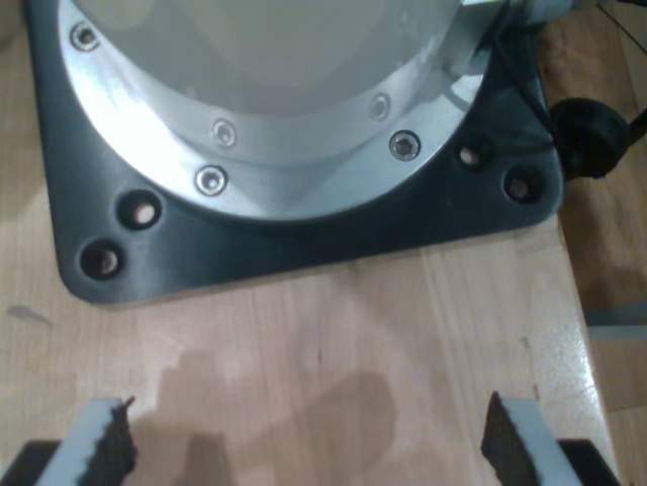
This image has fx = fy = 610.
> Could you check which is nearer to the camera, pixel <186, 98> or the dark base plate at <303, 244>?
pixel <186, 98>
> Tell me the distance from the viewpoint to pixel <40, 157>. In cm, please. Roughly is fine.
18
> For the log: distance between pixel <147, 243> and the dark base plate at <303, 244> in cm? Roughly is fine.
5
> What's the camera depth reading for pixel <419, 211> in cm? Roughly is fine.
18
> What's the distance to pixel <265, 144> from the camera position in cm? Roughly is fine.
12
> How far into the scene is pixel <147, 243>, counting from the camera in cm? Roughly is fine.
18
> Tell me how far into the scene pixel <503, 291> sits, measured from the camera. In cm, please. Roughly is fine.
18
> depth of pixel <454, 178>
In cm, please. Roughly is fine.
18
